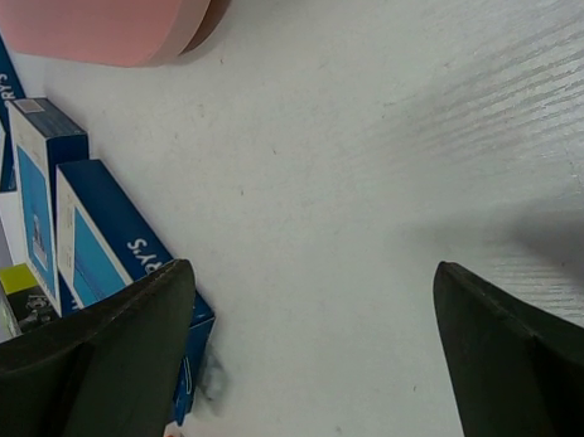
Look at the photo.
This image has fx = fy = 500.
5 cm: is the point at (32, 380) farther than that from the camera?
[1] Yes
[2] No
1
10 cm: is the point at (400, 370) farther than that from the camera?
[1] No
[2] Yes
2
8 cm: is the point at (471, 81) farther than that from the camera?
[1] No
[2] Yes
2
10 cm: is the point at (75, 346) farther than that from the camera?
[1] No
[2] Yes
1
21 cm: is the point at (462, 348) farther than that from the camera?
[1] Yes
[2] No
2
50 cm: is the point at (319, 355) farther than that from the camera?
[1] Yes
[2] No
2
